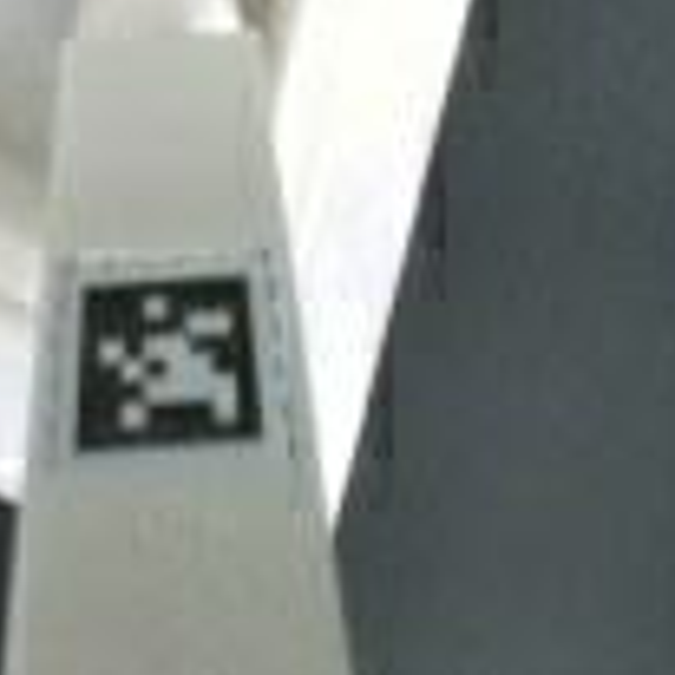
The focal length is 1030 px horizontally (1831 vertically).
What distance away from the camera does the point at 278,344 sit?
11.6 centimetres

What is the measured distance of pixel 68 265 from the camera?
0.121 m

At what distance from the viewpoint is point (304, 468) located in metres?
0.105

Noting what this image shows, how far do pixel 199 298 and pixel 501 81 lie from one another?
115 mm

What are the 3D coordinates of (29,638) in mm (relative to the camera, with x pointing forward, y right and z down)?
(88, -27, 15)

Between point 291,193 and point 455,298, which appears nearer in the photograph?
point 291,193

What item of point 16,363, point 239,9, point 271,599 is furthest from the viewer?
point 239,9

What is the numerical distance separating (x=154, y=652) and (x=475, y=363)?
0.152 metres

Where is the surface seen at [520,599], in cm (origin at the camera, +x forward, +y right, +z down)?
(25.0, 4.2, 3.5)

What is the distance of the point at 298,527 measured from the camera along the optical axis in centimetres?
10.0

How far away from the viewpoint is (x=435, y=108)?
7.49 inches

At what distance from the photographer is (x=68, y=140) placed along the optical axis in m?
0.137

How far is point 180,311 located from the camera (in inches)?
4.64

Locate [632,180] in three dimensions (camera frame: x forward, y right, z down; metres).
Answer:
(0.231, 0.062, -0.019)

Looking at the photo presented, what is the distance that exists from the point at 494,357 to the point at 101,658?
0.157 meters

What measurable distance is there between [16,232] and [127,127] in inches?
1.94

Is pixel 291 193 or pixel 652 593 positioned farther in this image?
pixel 652 593

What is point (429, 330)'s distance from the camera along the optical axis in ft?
0.753

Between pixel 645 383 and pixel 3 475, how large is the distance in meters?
0.142

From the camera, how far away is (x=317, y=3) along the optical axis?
0.597ft

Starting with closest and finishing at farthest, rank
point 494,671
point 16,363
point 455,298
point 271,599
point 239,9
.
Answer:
point 271,599, point 16,363, point 239,9, point 455,298, point 494,671

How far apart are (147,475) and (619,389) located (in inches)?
6.39

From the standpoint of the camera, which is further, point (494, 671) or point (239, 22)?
point (494, 671)
